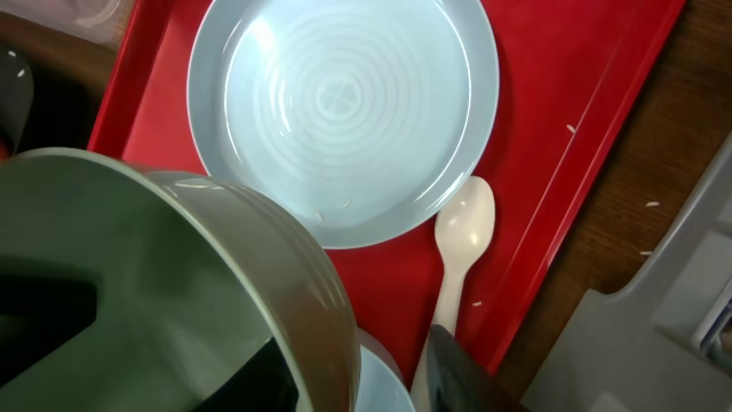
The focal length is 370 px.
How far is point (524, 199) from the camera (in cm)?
21.7
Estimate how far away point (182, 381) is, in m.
0.147
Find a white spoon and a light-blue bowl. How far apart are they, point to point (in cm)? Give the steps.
White spoon: pixel (466, 216), depth ≈ 21.4 cm
Light-blue bowl: pixel (344, 86), depth ≈ 23.0 cm
Difference across the image ≈ 10.7 cm
Depth difference = 23.0 - 21.4 = 1.6 cm
Total distance = √(difference across the image² + depth difference²) = √(10.7² + 1.6²) = 10.8 cm
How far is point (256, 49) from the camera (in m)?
0.239
